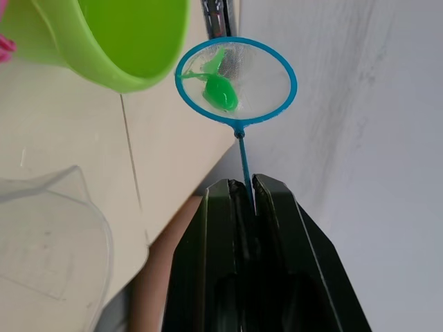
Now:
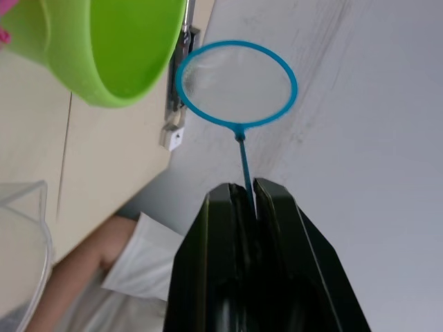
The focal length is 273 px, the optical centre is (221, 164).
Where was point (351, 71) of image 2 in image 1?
out of view
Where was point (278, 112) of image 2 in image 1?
moved
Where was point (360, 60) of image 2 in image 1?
out of view
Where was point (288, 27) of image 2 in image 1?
out of view
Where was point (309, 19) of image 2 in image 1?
out of view
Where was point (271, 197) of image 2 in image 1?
on the gripper
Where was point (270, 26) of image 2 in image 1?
out of view
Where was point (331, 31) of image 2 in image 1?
out of view
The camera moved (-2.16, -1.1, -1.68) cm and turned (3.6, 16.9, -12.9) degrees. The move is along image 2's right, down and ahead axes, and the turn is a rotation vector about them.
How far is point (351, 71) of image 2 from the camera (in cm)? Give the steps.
Same point in image 1: out of view, so can't triangulate
Depth ≈ 51.8 cm
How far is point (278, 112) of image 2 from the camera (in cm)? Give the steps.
Same point in image 1: it moved, so can't triangulate
Depth ≈ 17.0 cm
